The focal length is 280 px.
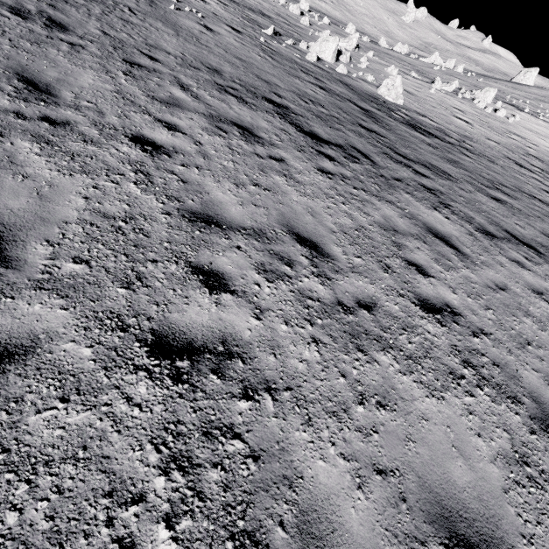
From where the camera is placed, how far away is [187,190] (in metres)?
4.60

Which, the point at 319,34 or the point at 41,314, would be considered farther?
the point at 319,34

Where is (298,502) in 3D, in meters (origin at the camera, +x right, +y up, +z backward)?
(0.20, -1.90, -2.32)

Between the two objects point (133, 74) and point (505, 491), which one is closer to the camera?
point (505, 491)

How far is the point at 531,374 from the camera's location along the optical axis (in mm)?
4510

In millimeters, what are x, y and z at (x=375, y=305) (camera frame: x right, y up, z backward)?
(1556, -475, -4314)

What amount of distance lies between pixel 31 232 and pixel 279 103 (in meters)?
8.71

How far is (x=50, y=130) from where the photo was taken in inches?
175

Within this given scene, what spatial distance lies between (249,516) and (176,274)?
2470 mm

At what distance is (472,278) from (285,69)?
12.6 metres

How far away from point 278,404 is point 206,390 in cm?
74

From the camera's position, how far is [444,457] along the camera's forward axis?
3.04 m

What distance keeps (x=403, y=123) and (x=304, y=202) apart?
39.6 ft

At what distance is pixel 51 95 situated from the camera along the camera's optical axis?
5088 millimetres

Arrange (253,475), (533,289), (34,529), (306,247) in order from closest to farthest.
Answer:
(34,529) → (253,475) → (306,247) → (533,289)

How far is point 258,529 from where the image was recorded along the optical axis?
2127 millimetres

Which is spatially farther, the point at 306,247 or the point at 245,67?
the point at 245,67

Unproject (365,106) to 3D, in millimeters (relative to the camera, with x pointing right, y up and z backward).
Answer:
(4532, 8341, -13948)

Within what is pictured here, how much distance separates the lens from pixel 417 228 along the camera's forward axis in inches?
264

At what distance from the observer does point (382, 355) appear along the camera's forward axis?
3.69m

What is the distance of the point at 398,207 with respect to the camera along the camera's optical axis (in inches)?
282

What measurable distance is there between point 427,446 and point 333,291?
2150mm

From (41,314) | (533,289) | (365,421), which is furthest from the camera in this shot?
(533,289)
